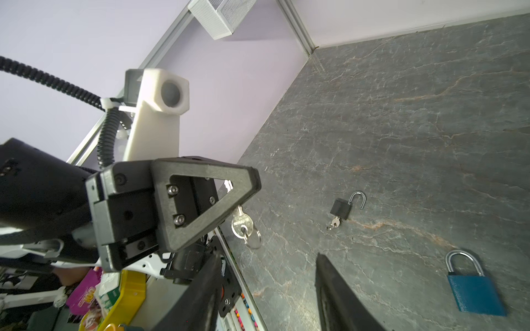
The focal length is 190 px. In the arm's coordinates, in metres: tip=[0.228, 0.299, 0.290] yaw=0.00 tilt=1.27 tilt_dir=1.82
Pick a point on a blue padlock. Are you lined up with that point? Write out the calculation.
Blue padlock: pixel (475, 294)
Spot straight below the gripper: (391, 305)
Offset right in the image ≈ 0.092 m
Offset up in the image ≈ 0.003 m
Image right, in the arm's axes = (cos(yaw), sin(yaw)) = (cos(0.00), sin(0.00)) = (1.000, 0.000)
Image up, in the arm's axes = (-sin(yaw), cos(yaw)) = (0.000, 1.000)
Move = offset right × image right + offset up × image up = 0.092 × (1.000, 0.000) + 0.003 × (0.000, 1.000) = (0.092, 0.003) m
New position = tip + move = (0.228, 0.299) + (0.092, 0.003) = (0.320, 0.302) m
Distance to move = √(0.092² + 0.003²) = 0.092 m
Lined up (within 0.02 m)? 0.092 ≥ 0.02, so no
